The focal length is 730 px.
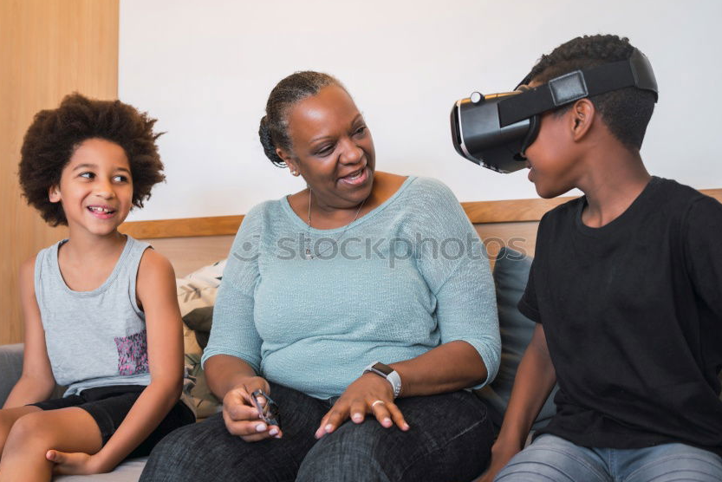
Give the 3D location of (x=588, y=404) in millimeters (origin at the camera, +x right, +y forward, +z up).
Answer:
(351, 1117, -253)

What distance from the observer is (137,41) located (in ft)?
8.50

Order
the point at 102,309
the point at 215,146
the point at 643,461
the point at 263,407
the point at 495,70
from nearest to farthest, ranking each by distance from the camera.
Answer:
the point at 643,461
the point at 263,407
the point at 102,309
the point at 495,70
the point at 215,146

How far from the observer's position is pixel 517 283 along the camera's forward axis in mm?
1614

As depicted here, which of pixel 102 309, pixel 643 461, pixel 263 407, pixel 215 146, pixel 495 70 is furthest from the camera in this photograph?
pixel 215 146

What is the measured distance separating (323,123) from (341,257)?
274 mm

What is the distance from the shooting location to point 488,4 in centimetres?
199

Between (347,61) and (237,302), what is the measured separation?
95cm

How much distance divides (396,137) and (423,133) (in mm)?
81

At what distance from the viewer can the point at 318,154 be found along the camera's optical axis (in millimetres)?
1509

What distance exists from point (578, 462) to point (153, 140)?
128 cm

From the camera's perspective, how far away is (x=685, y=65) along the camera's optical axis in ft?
5.71

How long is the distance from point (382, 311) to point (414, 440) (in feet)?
0.95

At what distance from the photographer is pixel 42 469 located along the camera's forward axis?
1.26m

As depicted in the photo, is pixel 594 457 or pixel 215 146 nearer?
pixel 594 457

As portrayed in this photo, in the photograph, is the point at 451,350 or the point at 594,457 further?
the point at 451,350

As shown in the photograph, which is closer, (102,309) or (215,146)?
(102,309)

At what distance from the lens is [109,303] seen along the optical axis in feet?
5.29

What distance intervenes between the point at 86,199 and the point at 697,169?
4.67 feet

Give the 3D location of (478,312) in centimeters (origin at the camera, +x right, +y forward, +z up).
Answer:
(22, 139, -14)

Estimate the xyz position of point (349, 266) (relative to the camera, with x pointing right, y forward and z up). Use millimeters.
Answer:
(-22, 1446, -51)

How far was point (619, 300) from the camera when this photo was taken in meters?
1.08

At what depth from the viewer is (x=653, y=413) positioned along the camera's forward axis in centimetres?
104
